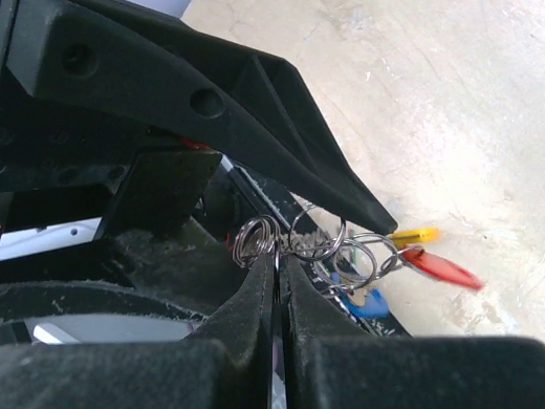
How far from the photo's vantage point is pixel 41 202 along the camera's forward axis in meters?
0.145

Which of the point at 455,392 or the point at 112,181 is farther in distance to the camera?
the point at 112,181

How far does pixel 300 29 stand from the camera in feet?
1.501

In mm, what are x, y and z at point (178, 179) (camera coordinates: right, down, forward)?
(-39, -10, 172)

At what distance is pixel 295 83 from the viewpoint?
16.2cm

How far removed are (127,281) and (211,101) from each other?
7.5 centimetres

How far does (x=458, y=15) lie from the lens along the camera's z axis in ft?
1.194

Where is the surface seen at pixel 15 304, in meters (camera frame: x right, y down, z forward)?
(-0.083, 0.032, 0.132)

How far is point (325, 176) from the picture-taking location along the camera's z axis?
0.135 m

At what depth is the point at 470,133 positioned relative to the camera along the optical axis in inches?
13.84

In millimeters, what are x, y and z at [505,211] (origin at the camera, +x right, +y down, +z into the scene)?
(191, 5, 331)

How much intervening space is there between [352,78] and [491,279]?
230 millimetres

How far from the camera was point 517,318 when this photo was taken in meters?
0.320

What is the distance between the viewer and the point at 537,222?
318mm

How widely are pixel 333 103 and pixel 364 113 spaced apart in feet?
0.122

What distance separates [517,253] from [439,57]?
18.4 centimetres

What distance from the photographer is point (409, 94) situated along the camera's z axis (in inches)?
15.09

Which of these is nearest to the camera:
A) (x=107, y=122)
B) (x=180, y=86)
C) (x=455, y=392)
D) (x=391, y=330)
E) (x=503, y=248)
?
(x=455, y=392)

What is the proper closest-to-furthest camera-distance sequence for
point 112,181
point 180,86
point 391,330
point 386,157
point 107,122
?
point 180,86 < point 107,122 < point 112,181 < point 391,330 < point 386,157

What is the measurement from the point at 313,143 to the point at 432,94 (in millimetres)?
264

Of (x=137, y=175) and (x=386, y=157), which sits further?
(x=386, y=157)

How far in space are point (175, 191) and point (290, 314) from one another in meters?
0.103

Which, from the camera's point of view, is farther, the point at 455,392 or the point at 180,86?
the point at 180,86
